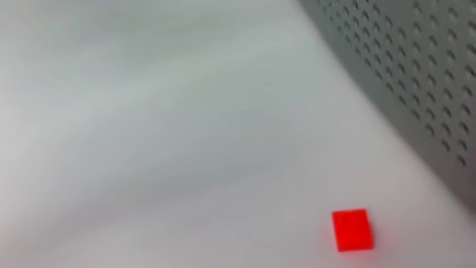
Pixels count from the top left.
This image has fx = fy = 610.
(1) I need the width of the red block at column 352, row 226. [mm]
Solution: 16 mm.
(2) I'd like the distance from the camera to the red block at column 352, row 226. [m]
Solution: 0.275 m.
